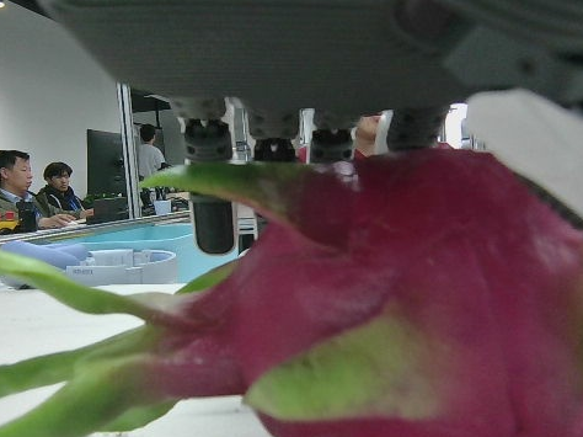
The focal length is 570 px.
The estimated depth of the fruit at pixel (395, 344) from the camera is 110 mm.
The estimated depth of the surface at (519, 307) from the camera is 106 mm.
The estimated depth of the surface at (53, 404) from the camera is 135 mm.
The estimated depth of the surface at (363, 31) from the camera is 82 mm.
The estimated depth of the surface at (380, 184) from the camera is 120 mm.
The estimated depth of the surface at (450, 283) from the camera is 108 mm.
